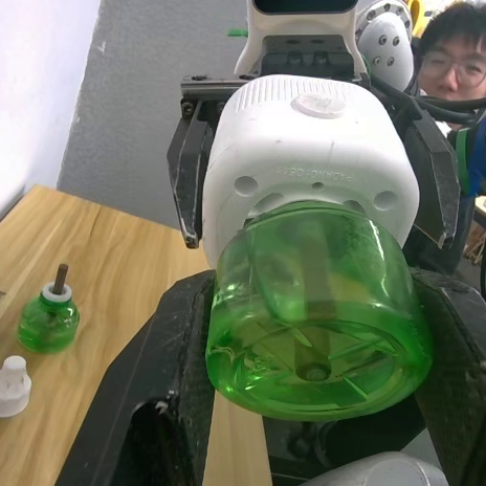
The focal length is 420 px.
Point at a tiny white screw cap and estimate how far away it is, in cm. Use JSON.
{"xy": [8, 385], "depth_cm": 27.7}
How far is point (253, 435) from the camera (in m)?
0.36
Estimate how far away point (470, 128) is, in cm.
31.1
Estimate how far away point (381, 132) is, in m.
0.10
